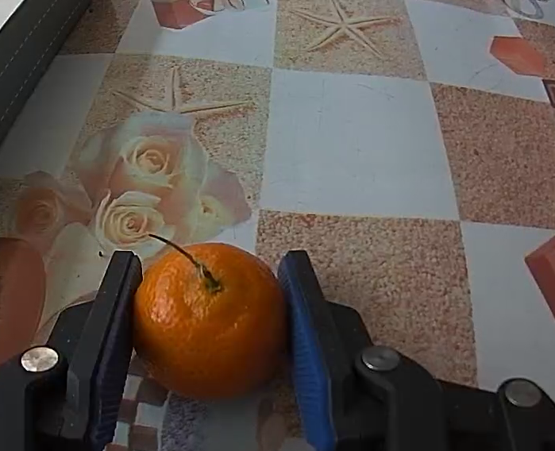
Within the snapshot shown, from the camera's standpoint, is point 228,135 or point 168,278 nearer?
point 168,278

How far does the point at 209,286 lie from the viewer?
9.8 cm

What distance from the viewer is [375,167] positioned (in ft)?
0.517

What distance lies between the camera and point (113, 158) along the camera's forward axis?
14.8cm

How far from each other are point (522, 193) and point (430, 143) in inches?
1.52

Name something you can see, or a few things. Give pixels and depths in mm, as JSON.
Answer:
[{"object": "patterned bench", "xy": [378, 152], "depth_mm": 161}, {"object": "stemmed orange mandarin", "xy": [210, 320], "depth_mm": 95}]

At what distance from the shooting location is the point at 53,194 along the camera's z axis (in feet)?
0.455

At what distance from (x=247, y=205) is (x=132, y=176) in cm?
3.7

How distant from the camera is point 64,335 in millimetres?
87

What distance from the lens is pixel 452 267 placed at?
5.49 inches

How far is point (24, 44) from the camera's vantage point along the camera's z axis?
0.146m

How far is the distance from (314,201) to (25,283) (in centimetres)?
8.7

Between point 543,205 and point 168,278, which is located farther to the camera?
point 543,205

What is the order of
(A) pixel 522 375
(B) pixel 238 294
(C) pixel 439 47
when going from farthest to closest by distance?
(C) pixel 439 47
(A) pixel 522 375
(B) pixel 238 294

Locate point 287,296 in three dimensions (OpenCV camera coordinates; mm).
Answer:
(2, 16, 109)

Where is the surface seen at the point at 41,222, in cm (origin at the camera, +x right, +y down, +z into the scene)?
(-6.9, 0.1, 13.3)

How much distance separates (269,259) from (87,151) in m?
0.069

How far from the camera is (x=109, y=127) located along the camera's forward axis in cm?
15.5
